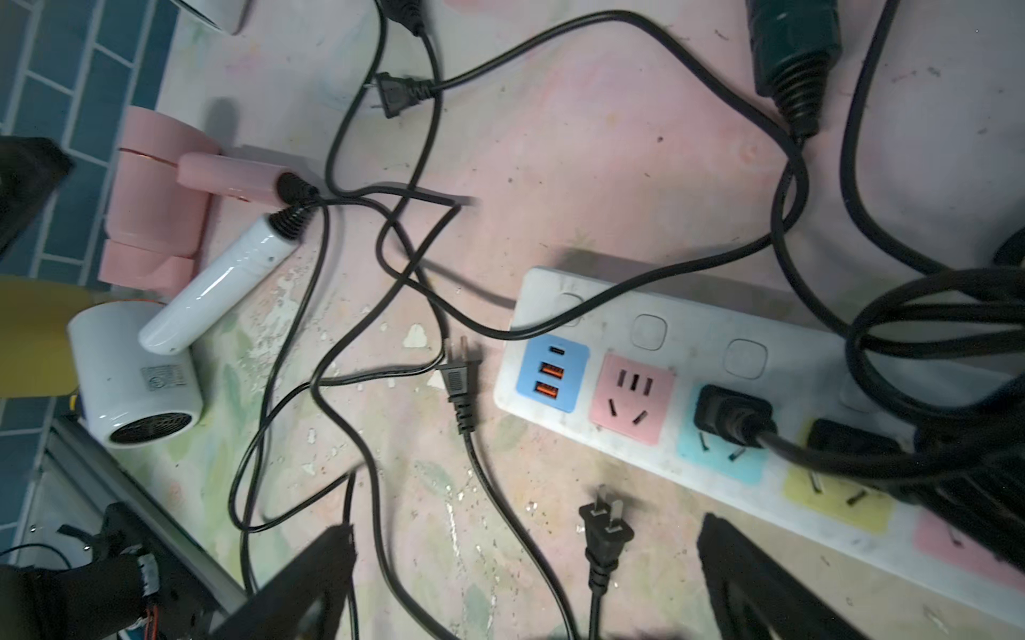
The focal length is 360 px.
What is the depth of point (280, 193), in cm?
29.9
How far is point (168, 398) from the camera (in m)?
0.314
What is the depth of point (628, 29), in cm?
22.2
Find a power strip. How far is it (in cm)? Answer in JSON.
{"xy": [606, 381], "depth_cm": 18.0}
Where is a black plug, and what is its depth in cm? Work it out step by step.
Location: (606, 529)
Edge pixels: (586, 543), (634, 536)
Apparent size = sqrt((634 - 586)^2 + (543 - 536)^2) = 49 px
True size ≈ 2.5 cm
Distance from the camera = focal length * true size / apparent size = 360 * 2.5 / 49 = 18.4 cm
